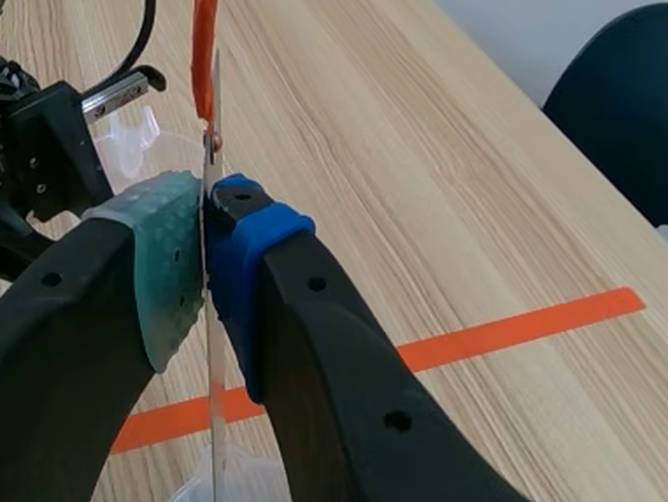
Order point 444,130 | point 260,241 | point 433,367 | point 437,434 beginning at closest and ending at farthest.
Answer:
1. point 437,434
2. point 260,241
3. point 433,367
4. point 444,130

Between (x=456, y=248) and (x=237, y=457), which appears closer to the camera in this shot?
(x=237, y=457)

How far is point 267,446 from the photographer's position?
1.274ft

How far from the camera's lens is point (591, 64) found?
0.731 meters

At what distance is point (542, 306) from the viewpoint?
0.491 m

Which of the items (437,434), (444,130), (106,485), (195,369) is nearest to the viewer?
(437,434)

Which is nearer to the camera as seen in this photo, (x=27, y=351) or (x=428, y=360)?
(x=27, y=351)

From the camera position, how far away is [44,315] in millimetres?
78

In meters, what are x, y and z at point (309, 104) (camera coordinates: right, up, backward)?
(-0.022, 0.130, -0.602)

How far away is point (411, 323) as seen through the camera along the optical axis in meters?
0.462

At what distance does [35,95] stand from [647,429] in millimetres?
394

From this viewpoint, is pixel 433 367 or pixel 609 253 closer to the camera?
pixel 433 367

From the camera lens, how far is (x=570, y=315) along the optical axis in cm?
49.0

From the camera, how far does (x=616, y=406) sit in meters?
0.447

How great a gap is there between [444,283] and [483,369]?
68 mm

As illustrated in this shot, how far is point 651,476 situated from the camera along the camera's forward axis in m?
0.420

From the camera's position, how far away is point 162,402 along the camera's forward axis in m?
0.393

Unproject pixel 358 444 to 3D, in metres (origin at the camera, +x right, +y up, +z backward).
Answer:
(0.002, -0.018, -0.066)

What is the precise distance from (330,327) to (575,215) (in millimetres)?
516

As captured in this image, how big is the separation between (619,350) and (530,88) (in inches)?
30.94

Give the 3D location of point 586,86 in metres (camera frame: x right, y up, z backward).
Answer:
(0.267, 0.175, -0.740)

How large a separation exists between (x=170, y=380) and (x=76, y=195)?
0.551 ft

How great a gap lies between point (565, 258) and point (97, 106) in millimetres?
367
